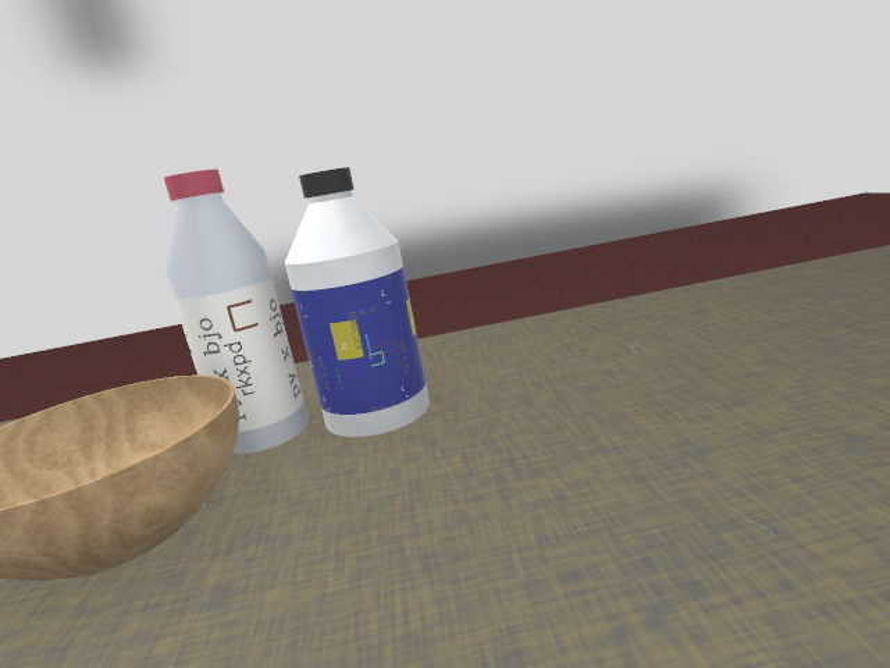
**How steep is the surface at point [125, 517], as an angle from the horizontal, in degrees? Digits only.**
69

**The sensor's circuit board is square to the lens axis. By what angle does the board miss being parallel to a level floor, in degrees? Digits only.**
74

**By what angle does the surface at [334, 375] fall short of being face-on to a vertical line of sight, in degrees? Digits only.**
90

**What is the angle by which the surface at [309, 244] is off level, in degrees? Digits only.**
54

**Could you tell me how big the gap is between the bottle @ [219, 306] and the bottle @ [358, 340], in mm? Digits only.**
12

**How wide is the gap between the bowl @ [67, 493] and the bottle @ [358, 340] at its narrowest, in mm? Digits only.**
51

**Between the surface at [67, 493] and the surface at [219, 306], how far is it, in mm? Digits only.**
133

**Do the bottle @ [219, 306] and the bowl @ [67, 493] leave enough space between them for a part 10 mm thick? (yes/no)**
No.

